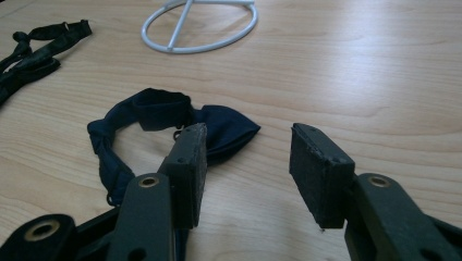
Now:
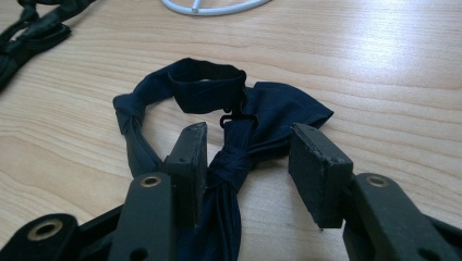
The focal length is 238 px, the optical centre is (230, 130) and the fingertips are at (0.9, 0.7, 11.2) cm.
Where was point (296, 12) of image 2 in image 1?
[255, 52]
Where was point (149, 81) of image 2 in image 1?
[118, 108]
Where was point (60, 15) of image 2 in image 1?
[51, 50]
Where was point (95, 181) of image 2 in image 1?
[73, 193]
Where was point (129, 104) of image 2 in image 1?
[101, 128]
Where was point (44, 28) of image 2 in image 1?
[35, 61]
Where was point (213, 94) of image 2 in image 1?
[165, 114]
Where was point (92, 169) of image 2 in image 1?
[70, 183]
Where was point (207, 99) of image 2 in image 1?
[161, 119]
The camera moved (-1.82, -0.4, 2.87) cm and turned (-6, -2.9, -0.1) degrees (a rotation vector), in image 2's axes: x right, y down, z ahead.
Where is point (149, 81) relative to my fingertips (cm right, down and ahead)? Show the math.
Same point in image 1: (118, 108)
Lens distortion: small, but the shift is too small to rely on once the turn is undone
Depth: about 14.2 cm
Right of the camera = (x - centre x) * depth / focal length = (149 - 230) * 14.2 / 238 = -4.8 cm
Down from the camera = (y - centre y) * depth / focal length = (81 - 130) * 14.2 / 238 = -2.9 cm
From the fingertips = (right, down, depth) - fingertips = (-4.8, -2.9, 14.2) - (0.9, 0.7, 11.2) = (-5.7, -3.6, 3.0) cm
If I closed now, would that point be between the fingertips? no
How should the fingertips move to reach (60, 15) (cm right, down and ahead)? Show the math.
Same point in image 1: (51, 50)
Lens distortion: small
With the camera's turn undone = (51, 50) rotated by (6, 2.9, 0.1) degrees = (63, 24)
Disparity in y = 24 - 15 = 9 px, too small to triangulate
Depth: about 21.9 cm
Right of the camera: about -15.8 cm
Down from the camera: about -10.7 cm
From the fingertips = (right, down, depth) - fingertips = (-15.8, -10.7, 21.9) - (0.9, 0.7, 11.2) = (-16.7, -11.4, 10.7) cm
If I closed now, would that point be between the fingertips? no
